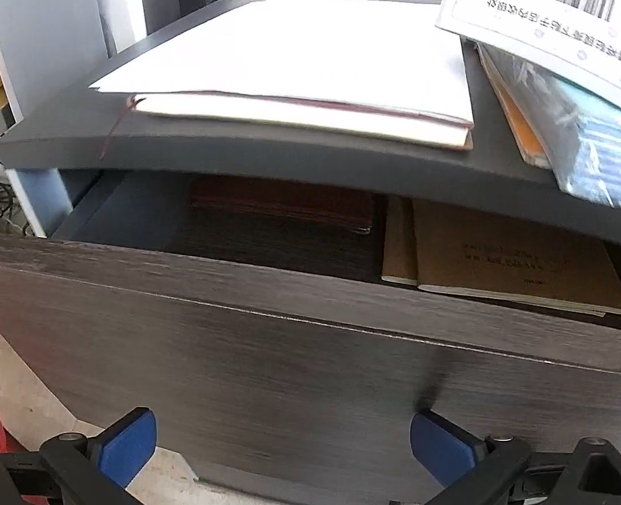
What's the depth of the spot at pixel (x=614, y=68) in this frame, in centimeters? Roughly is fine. ~12 centimeters.
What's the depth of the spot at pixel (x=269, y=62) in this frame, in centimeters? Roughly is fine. ~19 centimeters.
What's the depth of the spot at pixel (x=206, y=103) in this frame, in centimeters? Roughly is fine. ~17 centimeters.
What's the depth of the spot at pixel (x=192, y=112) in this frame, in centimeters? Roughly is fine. ~17 centimeters.
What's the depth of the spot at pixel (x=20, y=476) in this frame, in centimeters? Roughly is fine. ~7 centimeters.
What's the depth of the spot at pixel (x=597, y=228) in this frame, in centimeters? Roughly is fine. ~15 centimeters.
